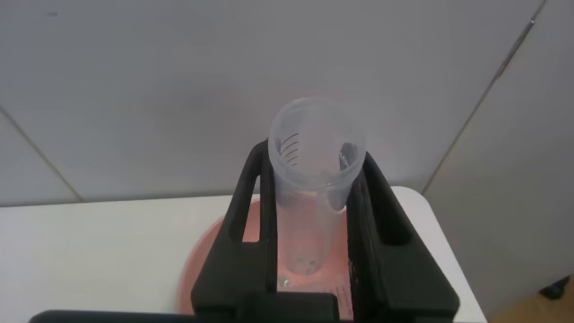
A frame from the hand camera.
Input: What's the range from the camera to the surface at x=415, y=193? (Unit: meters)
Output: 0.337 meters
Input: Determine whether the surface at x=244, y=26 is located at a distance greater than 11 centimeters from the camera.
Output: Yes
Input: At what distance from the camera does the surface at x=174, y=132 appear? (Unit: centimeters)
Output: 25.8 centimeters
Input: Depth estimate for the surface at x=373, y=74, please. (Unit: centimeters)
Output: 23.5 centimeters
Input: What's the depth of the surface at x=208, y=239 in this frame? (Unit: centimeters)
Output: 21.7 centimeters
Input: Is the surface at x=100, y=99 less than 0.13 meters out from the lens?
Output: No
